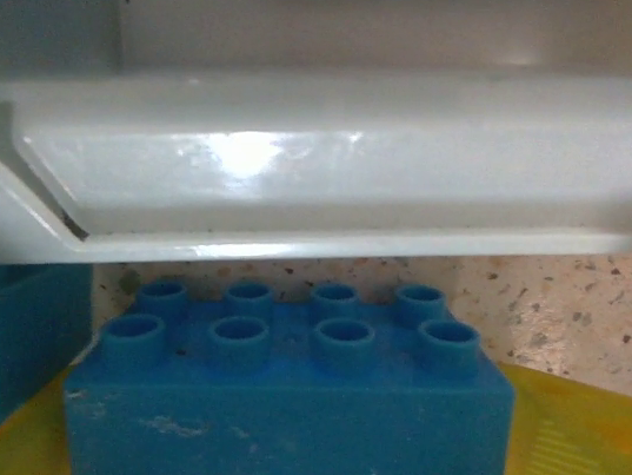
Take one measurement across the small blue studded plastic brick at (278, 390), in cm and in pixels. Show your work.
Real size: about 6.3 cm
Opposite edges: (65, 390), (512, 392)
Size in the image = sqrt((512 - 65)^2 + (392 - 390)^2) = 447 px
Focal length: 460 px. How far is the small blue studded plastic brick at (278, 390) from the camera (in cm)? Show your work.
Distance = focal length * real size / size in the image = 460 * 6.3 / 447 = 6.5 cm
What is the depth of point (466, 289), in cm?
9.3
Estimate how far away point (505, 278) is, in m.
0.09
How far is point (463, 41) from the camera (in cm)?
8.3
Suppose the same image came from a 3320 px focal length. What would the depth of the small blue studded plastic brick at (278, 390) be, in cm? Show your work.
Distance = focal length * real size / size in the image = 3320 * 6.3 / 447 = 46.8 cm
